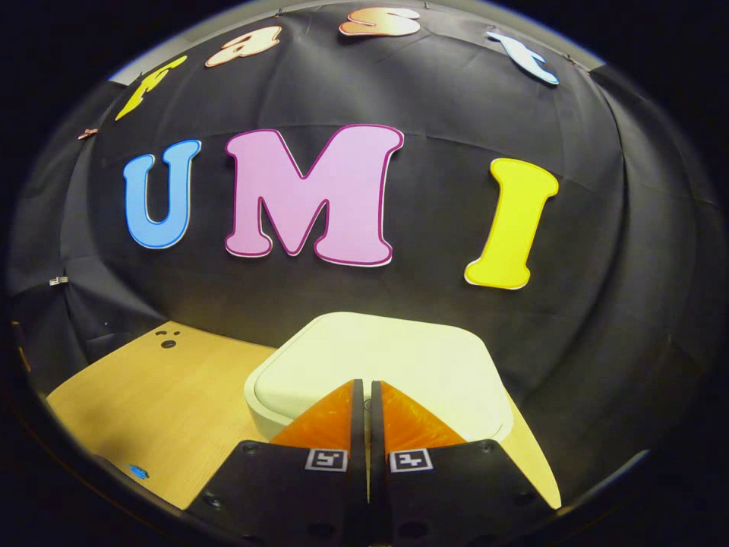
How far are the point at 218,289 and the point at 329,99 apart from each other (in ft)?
1.80

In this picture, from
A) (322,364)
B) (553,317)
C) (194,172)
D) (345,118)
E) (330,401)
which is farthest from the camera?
(553,317)

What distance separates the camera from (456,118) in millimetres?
338

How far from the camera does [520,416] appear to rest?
38.4cm

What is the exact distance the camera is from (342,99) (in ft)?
1.13

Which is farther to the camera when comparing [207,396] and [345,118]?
[207,396]

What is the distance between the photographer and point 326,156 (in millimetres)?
385

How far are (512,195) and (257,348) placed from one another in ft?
2.54

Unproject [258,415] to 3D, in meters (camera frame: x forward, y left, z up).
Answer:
(0.129, 0.074, -0.111)

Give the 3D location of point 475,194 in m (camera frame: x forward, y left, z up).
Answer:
(0.388, -0.200, 0.164)

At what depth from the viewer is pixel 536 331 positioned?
19.69 inches

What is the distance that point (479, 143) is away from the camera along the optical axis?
0.35m

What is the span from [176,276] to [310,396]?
0.61 meters

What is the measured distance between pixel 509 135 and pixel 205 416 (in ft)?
2.91

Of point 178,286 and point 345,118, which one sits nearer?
point 345,118

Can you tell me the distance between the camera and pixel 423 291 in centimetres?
47.9

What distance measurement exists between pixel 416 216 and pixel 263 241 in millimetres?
300

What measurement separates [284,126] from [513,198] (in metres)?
0.46

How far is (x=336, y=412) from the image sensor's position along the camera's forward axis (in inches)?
3.90

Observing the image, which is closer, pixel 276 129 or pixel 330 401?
pixel 330 401

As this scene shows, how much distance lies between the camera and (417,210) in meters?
0.41

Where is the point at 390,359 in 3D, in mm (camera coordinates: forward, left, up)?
(222, -25, -94)

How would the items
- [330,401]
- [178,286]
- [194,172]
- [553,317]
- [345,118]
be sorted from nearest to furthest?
[330,401], [345,118], [194,172], [553,317], [178,286]
